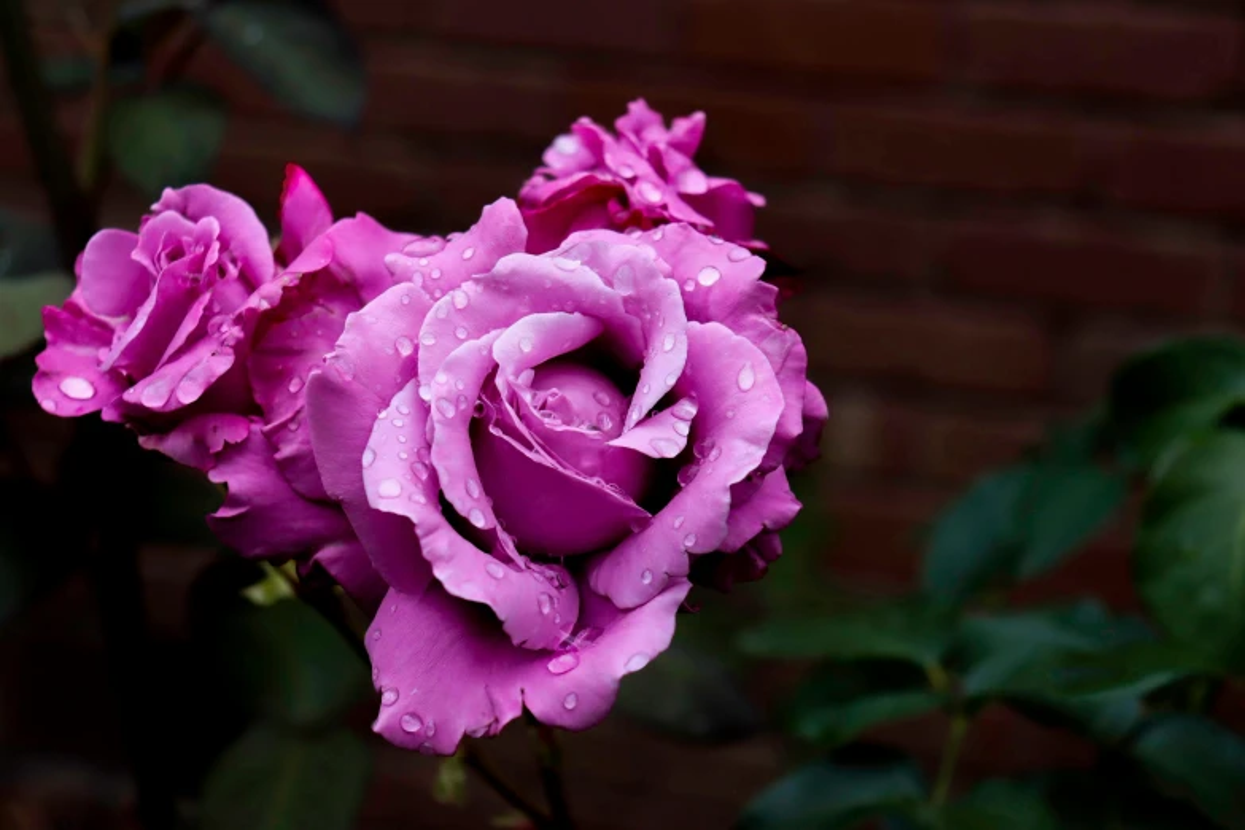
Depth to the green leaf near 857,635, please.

54.6 centimeters

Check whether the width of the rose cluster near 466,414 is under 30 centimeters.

Yes

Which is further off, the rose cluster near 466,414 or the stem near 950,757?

The stem

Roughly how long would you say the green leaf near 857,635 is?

6.4 centimeters

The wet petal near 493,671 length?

5.9 centimeters

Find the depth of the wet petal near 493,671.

36.8 centimeters

